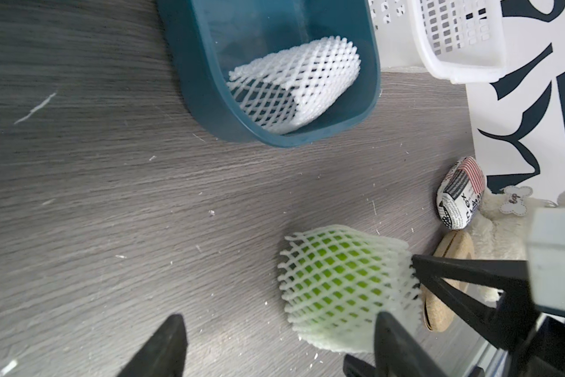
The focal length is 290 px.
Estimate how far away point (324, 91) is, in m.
0.20
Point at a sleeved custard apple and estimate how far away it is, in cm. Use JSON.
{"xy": [342, 280], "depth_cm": 21.0}
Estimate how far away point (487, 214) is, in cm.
48.4
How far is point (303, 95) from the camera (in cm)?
18.7
